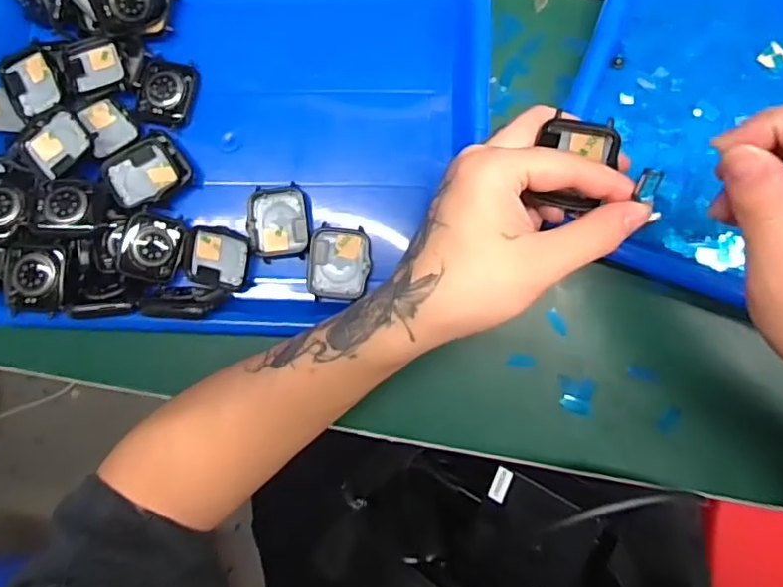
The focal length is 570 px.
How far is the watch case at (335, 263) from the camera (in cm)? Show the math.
Opposite edges: (339, 228), (339, 300)
Actual size: about 4.6 cm
Size in the image = 300 - 228 = 72 px
Depth = focal length * actual size / size in the image = 570 * 4.6 / 72 = 36.4 cm
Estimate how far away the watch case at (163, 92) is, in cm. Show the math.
Opposite edges: (173, 61), (160, 125)
Actual size: about 4.4 cm
Size in the image = sqrt((173 - 160)^2 + (125 - 61)^2) = 65 px
Depth = focal length * actual size / size in the image = 570 * 4.4 / 65 = 38.6 cm
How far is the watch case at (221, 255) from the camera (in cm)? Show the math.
Opposite edges: (184, 259), (250, 259)
Actual size: about 4.2 cm
Size in the image = 250 - 184 = 66 px
Depth = focal length * actual size / size in the image = 570 * 4.2 / 66 = 36.3 cm
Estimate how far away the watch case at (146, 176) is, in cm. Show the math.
Opposite edges: (109, 194), (183, 153)
Actual size: about 5.4 cm
Size in the image = sqrt((183 - 109)^2 + (194 - 153)^2) = 85 px
Depth = focal length * actual size / size in the image = 570 * 5.4 / 85 = 36.2 cm
